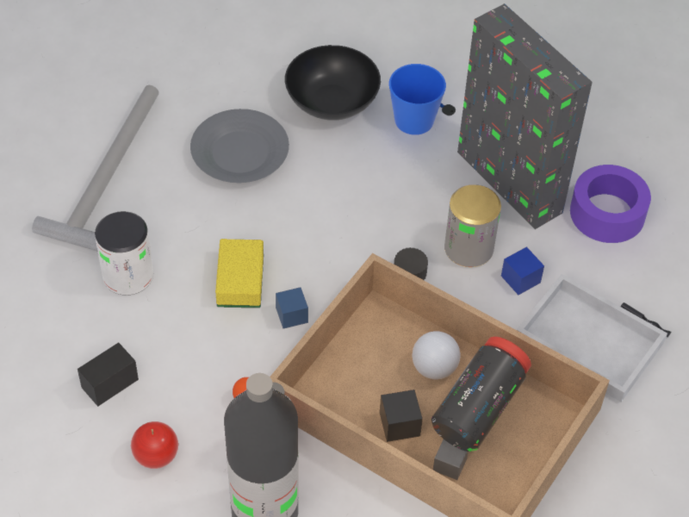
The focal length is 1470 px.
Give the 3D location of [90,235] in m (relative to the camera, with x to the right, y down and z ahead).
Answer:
(-0.375, -0.034, 2.170)

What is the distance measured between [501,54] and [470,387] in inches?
19.06

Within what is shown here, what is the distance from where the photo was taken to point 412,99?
2.364m

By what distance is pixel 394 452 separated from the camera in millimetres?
1906

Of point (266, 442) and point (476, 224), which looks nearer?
point (266, 442)

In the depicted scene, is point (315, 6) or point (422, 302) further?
point (315, 6)

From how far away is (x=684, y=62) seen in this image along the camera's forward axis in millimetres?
2452

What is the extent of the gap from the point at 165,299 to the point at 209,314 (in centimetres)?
7.0

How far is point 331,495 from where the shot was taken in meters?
1.951

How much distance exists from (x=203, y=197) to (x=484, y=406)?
1.960ft

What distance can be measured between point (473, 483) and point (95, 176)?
75.0 cm

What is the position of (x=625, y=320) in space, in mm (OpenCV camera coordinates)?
(404, 90, 2118)

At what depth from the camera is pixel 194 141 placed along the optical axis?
2296 mm

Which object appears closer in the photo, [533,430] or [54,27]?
[533,430]

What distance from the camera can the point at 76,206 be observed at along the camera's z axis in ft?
7.257

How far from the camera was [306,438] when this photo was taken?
2002mm

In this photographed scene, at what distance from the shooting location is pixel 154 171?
2283 millimetres
